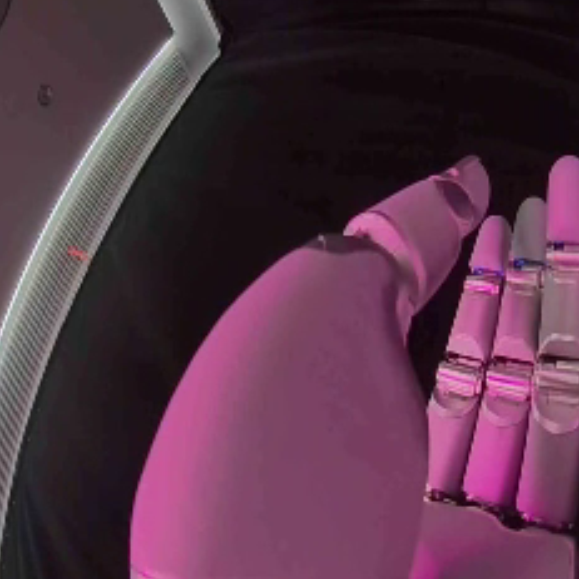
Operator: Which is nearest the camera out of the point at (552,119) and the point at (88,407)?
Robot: The point at (552,119).
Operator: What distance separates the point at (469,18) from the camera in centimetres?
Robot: 102.4 cm.
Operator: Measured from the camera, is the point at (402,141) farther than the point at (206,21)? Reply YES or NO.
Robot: NO.
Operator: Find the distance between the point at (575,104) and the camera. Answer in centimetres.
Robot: 72.6 cm.
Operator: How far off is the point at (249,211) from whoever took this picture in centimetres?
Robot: 109.6 cm.
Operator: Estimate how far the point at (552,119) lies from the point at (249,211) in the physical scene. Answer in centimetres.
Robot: 96.1 cm.
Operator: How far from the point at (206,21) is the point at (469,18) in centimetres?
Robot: 126.2 cm.
